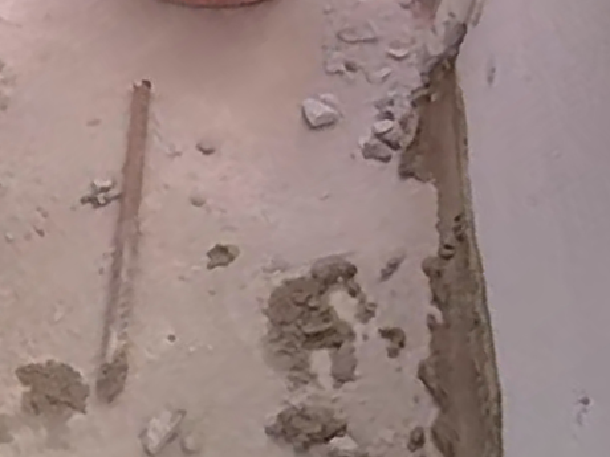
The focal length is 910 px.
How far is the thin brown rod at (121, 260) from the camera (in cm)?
46.3
